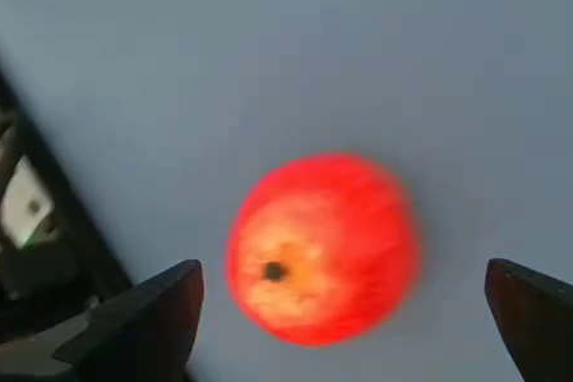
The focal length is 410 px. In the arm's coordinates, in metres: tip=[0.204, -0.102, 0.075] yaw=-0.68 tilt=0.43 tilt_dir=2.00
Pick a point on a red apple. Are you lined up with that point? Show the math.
Red apple: pixel (324, 247)
Where the gripper would land: (378, 241)
Gap right in the picture ≈ -0.018 m
Gap up in the picture ≈ -0.002 m
Picture right, in the arm's axes = (cos(yaw), sin(yaw)) = (cos(-0.68), sin(-0.68)) = (0.778, -0.629)
Picture up, in the arm's axes = (-sin(yaw), cos(yaw)) = (0.629, 0.778)
Move = gap right * picture right + gap up * picture up = -0.018 * (0.778, -0.629) + (-0.002) * (0.629, 0.778) = (-0.015, 0.010) m
Goal = tip + move = (0.204, -0.102) + (-0.015, 0.010) = (0.189, -0.092) m
Distance to move = sqrt((-0.015)^2 + 0.010^2) = 0.018 m
Lined up (within 0.02 m)? 0.018 < 0.02, so yes
